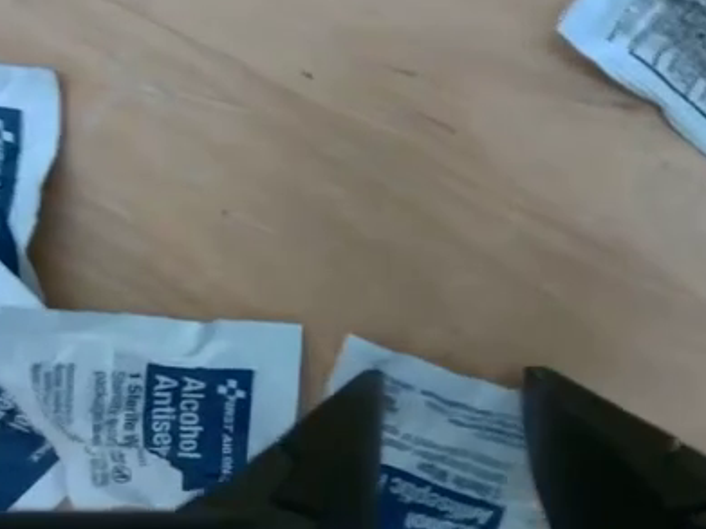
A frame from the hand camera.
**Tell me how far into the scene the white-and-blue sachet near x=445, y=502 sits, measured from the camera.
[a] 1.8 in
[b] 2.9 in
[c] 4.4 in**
[c] 4.4 in

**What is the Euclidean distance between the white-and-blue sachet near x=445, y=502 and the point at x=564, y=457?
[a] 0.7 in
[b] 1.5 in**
[b] 1.5 in

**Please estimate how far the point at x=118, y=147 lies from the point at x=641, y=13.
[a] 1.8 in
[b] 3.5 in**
[b] 3.5 in

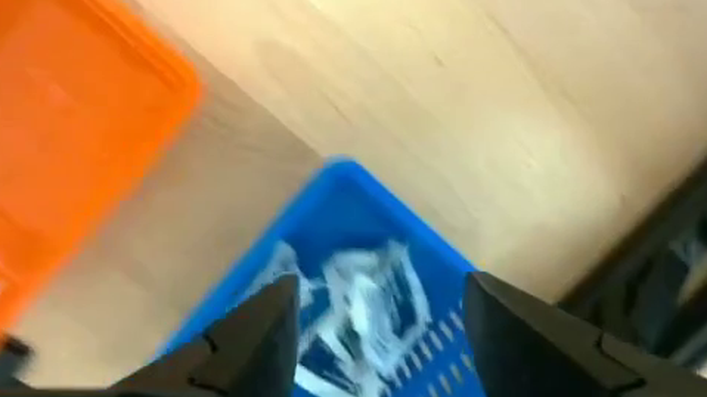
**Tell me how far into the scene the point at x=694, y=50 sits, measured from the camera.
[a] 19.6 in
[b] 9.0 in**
[b] 9.0 in

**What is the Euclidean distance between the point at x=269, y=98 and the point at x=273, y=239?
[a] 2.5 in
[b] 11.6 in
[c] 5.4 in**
[a] 2.5 in

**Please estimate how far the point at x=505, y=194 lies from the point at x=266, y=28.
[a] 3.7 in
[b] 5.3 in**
[b] 5.3 in

